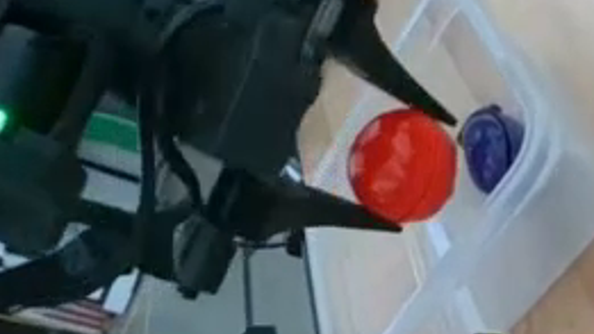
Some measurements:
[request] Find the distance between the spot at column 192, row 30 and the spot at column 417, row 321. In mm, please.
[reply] 158
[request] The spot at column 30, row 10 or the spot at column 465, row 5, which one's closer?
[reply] spot at column 30, row 10
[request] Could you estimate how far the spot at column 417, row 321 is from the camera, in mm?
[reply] 316
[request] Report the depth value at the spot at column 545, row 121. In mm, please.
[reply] 284
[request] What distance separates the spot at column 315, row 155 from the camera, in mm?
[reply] 707
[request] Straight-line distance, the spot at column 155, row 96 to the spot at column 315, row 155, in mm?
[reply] 394
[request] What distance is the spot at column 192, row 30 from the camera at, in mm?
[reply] 321
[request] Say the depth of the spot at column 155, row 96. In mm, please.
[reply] 321
